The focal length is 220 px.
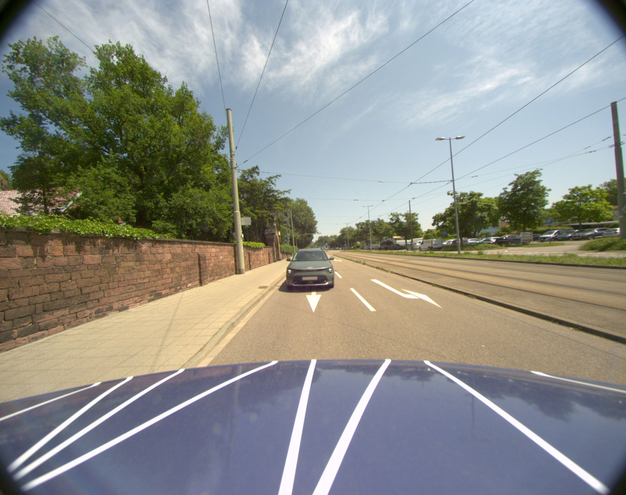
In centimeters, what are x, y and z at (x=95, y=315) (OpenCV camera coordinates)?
(-499, 150, 502)

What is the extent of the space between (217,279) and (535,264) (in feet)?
52.9

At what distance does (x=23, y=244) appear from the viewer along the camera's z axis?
385cm

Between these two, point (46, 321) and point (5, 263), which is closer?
point (5, 263)

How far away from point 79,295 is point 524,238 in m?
40.7

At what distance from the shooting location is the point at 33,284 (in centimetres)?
397

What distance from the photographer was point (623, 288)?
20.2 ft

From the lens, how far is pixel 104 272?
530cm

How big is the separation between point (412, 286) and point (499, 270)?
221 inches

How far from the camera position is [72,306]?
4579mm

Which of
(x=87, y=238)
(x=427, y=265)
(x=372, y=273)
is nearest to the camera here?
(x=87, y=238)

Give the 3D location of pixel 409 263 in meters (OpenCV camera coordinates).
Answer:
(7.69, 1.07, 17.76)

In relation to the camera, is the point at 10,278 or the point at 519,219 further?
the point at 519,219

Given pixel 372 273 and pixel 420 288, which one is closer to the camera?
pixel 420 288

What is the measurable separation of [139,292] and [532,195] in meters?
39.9

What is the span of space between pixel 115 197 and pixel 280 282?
571 inches

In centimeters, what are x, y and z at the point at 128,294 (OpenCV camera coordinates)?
(-502, 121, 594)

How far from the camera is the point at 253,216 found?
25.5 meters

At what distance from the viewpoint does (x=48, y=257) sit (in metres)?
4.20

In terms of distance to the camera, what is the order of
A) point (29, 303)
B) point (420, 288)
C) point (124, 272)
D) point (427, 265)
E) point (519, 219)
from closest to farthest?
point (29, 303), point (124, 272), point (420, 288), point (427, 265), point (519, 219)

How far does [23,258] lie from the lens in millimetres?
3833

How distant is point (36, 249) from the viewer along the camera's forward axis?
159 inches

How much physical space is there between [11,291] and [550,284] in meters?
13.4
